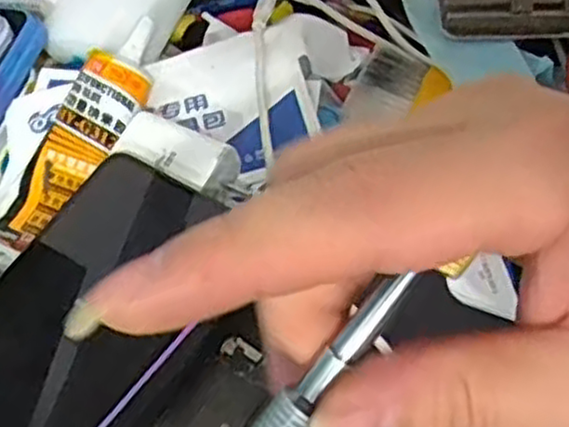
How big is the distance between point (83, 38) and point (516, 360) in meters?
0.301

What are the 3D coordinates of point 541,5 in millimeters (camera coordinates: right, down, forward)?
(126, -102, 350)

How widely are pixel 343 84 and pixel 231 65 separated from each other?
5.7 cm

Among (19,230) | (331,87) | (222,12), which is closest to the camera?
(19,230)

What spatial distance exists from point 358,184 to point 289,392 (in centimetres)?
5.3

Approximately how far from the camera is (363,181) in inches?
4.99

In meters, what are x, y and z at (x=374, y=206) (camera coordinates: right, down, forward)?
(0.015, -0.001, 0.125)

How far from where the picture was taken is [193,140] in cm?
31.4

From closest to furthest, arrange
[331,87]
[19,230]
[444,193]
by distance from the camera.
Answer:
[444,193] < [19,230] < [331,87]

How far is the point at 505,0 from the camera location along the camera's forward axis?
0.350m

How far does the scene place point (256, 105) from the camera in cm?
34.0

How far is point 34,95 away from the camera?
36.8 cm

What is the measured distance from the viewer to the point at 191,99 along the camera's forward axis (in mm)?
351

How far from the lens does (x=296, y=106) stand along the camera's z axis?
0.344 m

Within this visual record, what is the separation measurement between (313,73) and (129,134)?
0.326 ft

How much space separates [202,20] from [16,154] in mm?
118

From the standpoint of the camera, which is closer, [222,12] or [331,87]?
[331,87]

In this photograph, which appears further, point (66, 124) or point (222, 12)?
point (222, 12)

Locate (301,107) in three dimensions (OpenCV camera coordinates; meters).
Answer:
(0.008, -0.050, 0.346)

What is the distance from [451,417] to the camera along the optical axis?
5.84 inches

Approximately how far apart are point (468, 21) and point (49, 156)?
20.5 cm

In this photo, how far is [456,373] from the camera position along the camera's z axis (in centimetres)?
14.8
